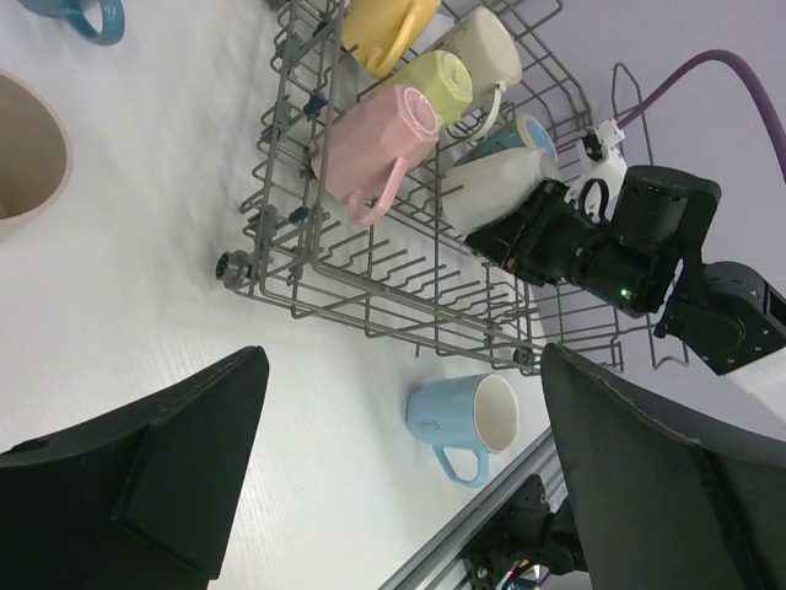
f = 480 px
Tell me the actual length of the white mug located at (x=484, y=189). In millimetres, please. 128 mm.
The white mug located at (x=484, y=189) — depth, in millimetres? 508 mm.
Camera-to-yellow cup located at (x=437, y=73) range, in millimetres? 478 mm.
